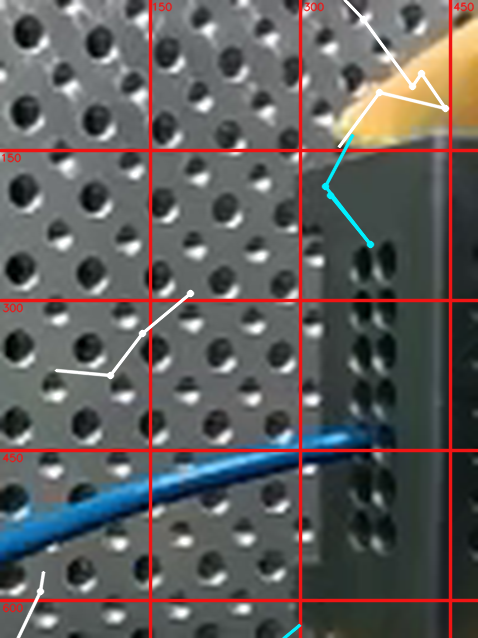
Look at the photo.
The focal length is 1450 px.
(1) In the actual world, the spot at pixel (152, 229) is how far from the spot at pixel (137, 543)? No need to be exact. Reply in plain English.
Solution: Estimated: 9 cm.
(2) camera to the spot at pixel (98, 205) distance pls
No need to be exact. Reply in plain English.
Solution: I'd say 39 cm.
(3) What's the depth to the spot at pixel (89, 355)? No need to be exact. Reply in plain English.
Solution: Maybe 39 cm.
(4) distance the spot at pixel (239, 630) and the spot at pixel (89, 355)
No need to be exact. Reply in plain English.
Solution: Around 9 cm.
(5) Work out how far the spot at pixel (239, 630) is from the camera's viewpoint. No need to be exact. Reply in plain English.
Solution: The depth is 41 cm.
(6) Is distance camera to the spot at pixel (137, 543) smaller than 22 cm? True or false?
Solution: False
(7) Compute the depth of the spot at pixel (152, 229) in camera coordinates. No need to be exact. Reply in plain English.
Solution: The spot at pixel (152, 229) sits about 39 cm away.
